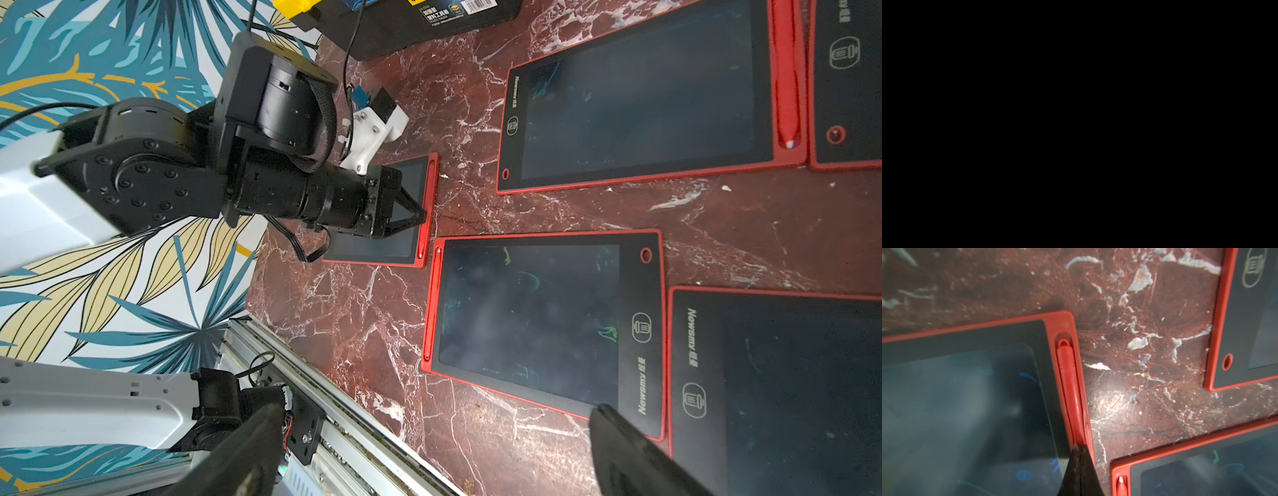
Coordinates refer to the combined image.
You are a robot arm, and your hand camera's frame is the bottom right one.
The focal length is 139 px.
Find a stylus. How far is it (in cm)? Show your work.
Pixel: (1068, 385)
Endpoints: (1063, 338), (1078, 445)
Span in the image = sqrt((1078 - 1063)**2 + (445 - 338)**2) = 108 px
Physical span ~ 6.5 cm
Distance from the camera = focal length * physical span / span in the image = 139 * 6.5 / 108 = 8.4 cm
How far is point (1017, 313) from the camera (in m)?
0.070
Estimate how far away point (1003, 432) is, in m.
0.086
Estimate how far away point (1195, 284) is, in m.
0.080
